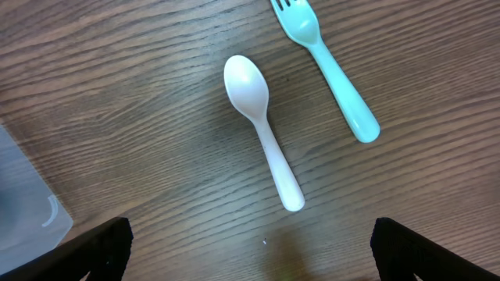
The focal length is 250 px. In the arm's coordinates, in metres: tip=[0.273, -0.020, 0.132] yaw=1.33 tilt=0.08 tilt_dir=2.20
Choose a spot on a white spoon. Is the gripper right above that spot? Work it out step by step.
White spoon: at (247, 90)
Where the gripper would land: (240, 121)
Offset right in the picture ≈ 0.006 m
Offset up in the picture ≈ 0.031 m
Picture right, in the arm's axes = (cos(yaw), sin(yaw)) = (cos(1.33), sin(1.33)) = (0.238, 0.971)
Picture up, in the arm's axes = (-sin(yaw), cos(yaw)) = (-0.971, 0.238)
Move = offset right × picture right + offset up × picture up = 0.006 × (0.238, 0.971) + 0.031 × (-0.971, 0.238) = (-0.029, 0.013) m
New position = tip + move = (0.273, -0.020) + (-0.029, 0.013) = (0.244, -0.007) m
Distance to move = √((-0.029)² + 0.013²) = 0.032 m
Lined up (within 0.02 m)? 0.032 ≥ 0.02, so no
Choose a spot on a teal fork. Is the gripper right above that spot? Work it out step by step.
Teal fork: at (295, 15)
Where the gripper would land: (240, 121)
Offset right in the picture ≈ 0.042 m
Offset up in the picture ≈ 0.086 m
Picture right, in the arm's axes = (cos(yaw), sin(yaw)) = (cos(1.33), sin(1.33)) = (0.238, 0.971)
Picture up, in the arm's axes = (-sin(yaw), cos(yaw)) = (-0.971, 0.238)
Move = offset right × picture right + offset up × picture up = 0.042 × (0.238, 0.971) + 0.086 × (-0.971, 0.238) = (-0.074, 0.061) m
New position = tip + move = (0.273, -0.020) + (-0.074, 0.061) = (0.199, 0.041) m
Distance to move = √((-0.074)² + 0.061²) = 0.096 m
Lined up (within 0.02 m)? 0.096 ≥ 0.02, so no
